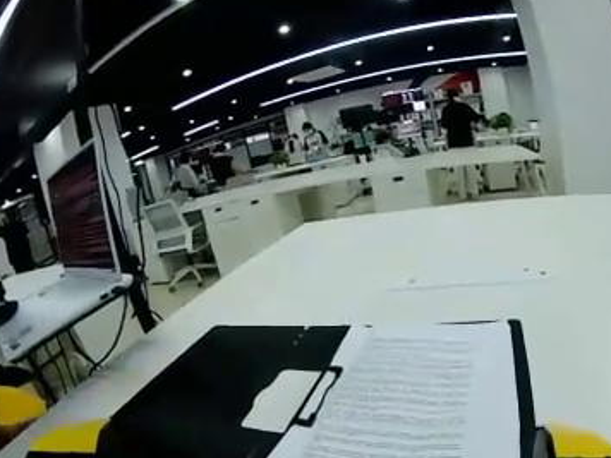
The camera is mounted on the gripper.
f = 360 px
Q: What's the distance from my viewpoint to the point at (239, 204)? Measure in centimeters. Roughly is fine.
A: About 293 centimeters.
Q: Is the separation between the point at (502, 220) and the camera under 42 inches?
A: Yes.
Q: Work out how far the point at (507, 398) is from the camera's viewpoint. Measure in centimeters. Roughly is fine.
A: Approximately 27 centimeters.
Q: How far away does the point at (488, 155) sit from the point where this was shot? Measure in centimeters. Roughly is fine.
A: Somewhere near 249 centimeters.
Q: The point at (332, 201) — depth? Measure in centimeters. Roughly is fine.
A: That's 391 centimeters.
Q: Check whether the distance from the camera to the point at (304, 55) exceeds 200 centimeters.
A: Yes.
